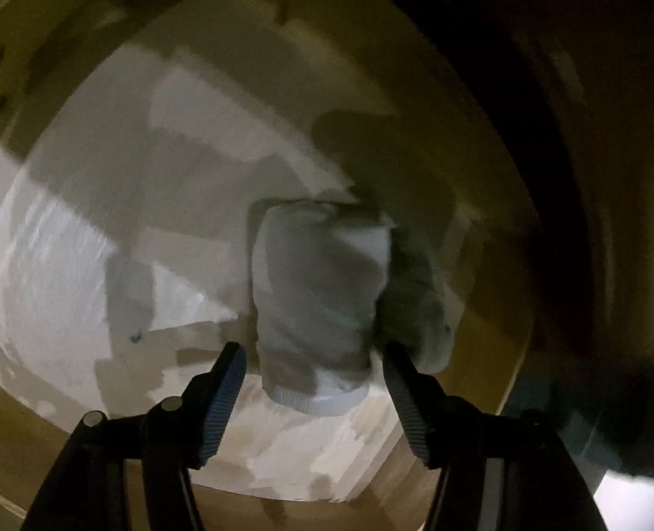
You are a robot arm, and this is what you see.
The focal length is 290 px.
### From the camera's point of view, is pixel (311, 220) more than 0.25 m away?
no

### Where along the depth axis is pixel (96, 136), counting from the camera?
Roughly 0.094 m from the viewpoint.

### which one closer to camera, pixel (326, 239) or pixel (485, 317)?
That would be pixel (326, 239).

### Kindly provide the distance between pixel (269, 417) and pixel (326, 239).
Around 0.109 m, point to point.

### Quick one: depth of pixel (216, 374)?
About 0.090 m.

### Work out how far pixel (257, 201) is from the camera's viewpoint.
It's roughly 0.138 m from the lens.

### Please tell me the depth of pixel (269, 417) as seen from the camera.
It's about 0.148 m away.

